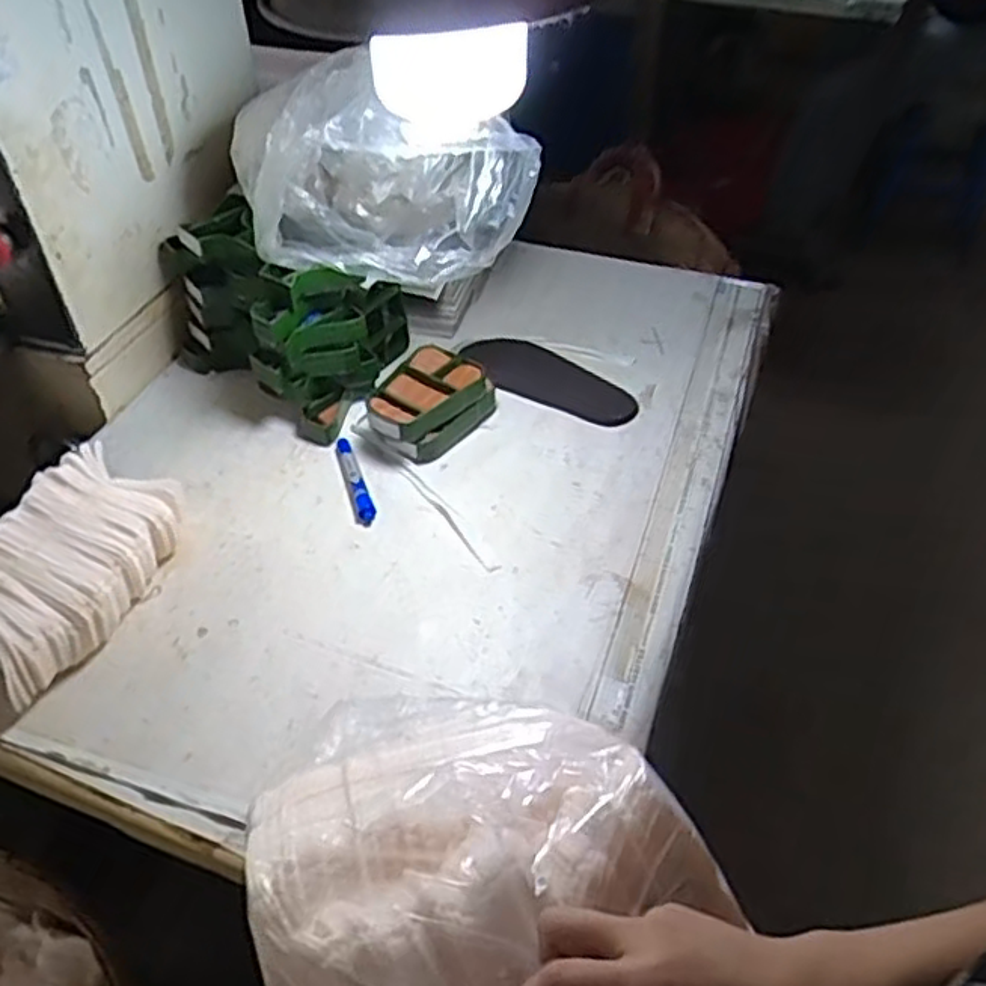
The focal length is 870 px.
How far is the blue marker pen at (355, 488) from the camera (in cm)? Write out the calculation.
Opposite edges: (342, 437), (369, 526)
Physical span across the line of sight ≈ 10.8 cm
Span in the image = √((369 - 342)² + (526 - 437)²) = 93 px
Depth = focal length × physical span / span in the image = 870 × 10.8 / 93 = 101.0 cm
